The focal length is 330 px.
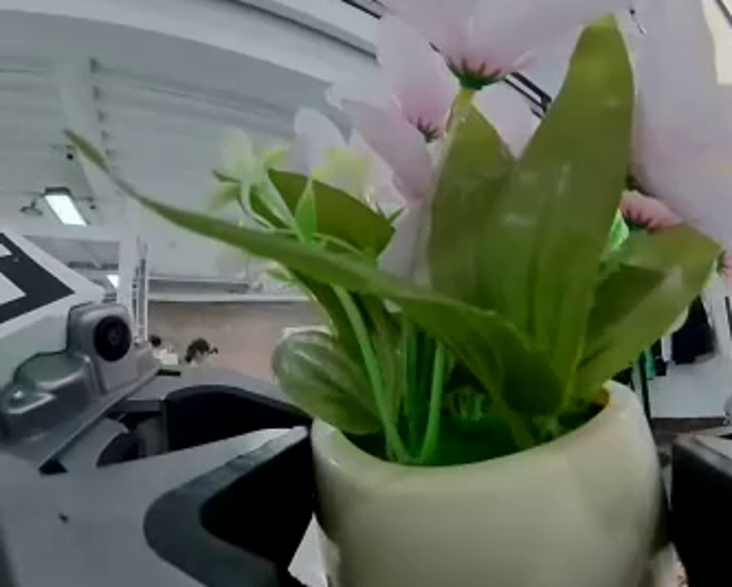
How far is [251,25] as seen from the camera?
4.264 feet

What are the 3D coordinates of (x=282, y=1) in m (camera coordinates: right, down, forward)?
(-0.485, -1.275, 1.267)

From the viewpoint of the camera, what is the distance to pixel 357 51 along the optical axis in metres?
1.54

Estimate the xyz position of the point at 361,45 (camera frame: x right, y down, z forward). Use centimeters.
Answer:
(-10.9, -124.7, 149.9)

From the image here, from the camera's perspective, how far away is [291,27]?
4.539 feet

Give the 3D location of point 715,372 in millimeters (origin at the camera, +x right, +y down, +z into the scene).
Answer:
(2574, 696, 1566)

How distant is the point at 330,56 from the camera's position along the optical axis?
4.825 feet

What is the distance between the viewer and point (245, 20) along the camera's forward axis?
1.29m

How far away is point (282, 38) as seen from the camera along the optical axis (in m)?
1.36

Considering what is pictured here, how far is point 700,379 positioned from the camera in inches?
65.77

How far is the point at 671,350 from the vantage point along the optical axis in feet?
5.43

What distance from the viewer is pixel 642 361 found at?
69.24 inches
